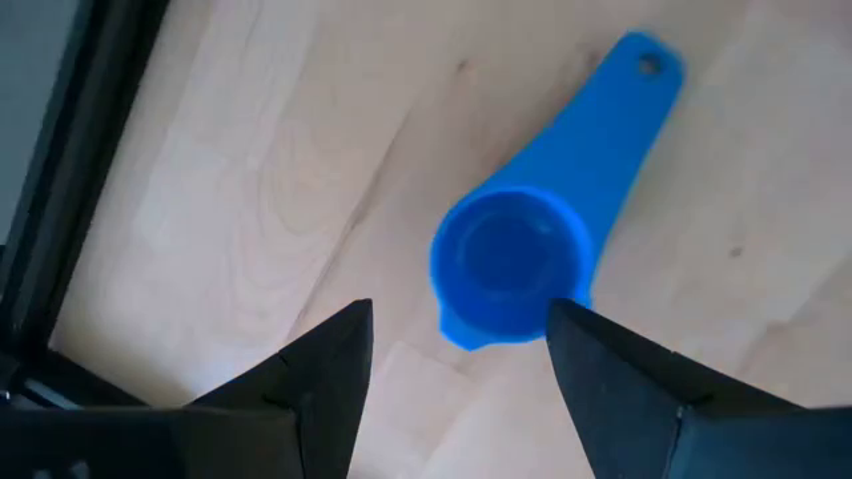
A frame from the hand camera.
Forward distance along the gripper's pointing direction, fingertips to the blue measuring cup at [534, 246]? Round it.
6 cm
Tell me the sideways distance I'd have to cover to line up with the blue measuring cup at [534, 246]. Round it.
right 3 cm
